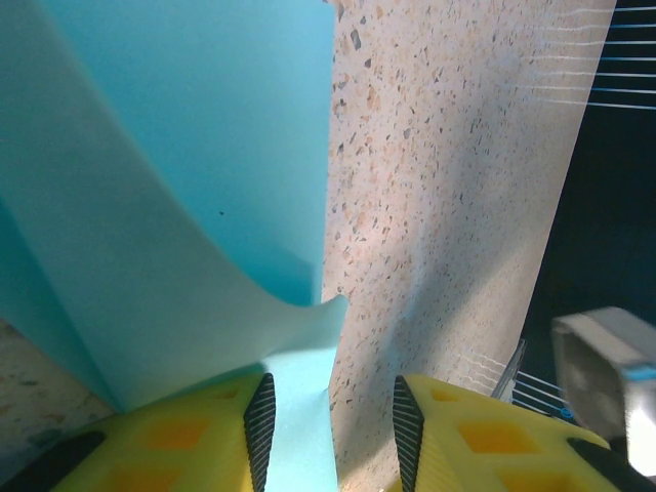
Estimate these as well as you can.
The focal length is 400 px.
What's the camera depth reading for the folded paper @ x=185, y=185, in cm? 6.7 centimeters
How far to the left or right of where the gripper is pointing is the folded paper @ x=185, y=185, in cm? left by 2.5 centimeters
From the end effector's own viewpoint, up or down to point at the folded paper @ x=185, y=185? up
